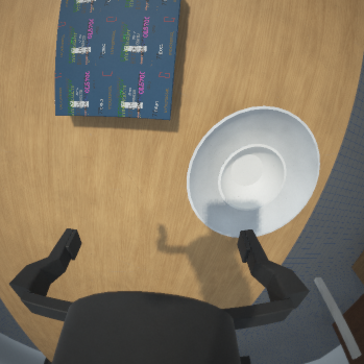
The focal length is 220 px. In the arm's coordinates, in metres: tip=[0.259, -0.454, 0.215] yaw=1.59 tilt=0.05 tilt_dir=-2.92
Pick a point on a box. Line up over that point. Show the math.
Box: pixel (117, 49)
Going straight down, the gripper lands at: (167, 152)
Offset right in the image: about -0.046 m
Offset up in the image: about 0.121 m
Image right, in the arm's axes = (cos(yaw), sin(yaw)) = (cos(1.59), sin(1.59)) = (-0.019, 1.000)
Image up, in the arm's axes = (-sin(yaw), cos(yaw)) = (-1.000, -0.019)
Move = offset right * image right + offset up * image up = -0.046 * (-0.019, 1.000) + 0.121 * (-1.000, -0.019) = (-0.120, -0.048) m
Goal = tip + move = (0.259, -0.454) + (-0.120, -0.048) = (0.139, -0.502) m
Length of the move = sqrt((-0.120)^2 + (-0.048)^2) = 0.129 m
Already lined up (within 0.02 m)? 0.129 >= 0.02, so no
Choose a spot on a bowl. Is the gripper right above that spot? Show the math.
Bowl: pixel (240, 134)
Going straight down, the gripper lands at: (167, 152)
Offset right in the image: about 0.088 m
Offset up in the image: about 0.024 m
Image right, in the arm's axes = (cos(yaw), sin(yaw)) = (cos(1.59), sin(1.59)) = (-0.019, 1.000)
Image up, in the arm's axes = (-sin(yaw), cos(yaw)) = (-1.000, -0.019)
Move = offset right * image right + offset up * image up = 0.088 * (-0.019, 1.000) + 0.024 * (-1.000, -0.019) = (-0.026, 0.088) m
Goal = tip + move = (0.259, -0.454) + (-0.026, 0.088) = (0.233, -0.366) m
Length of the move = sqrt((-0.026)^2 + 0.088^2) = 0.092 m
Lined up (within 0.02 m)? 0.092 >= 0.02, so no
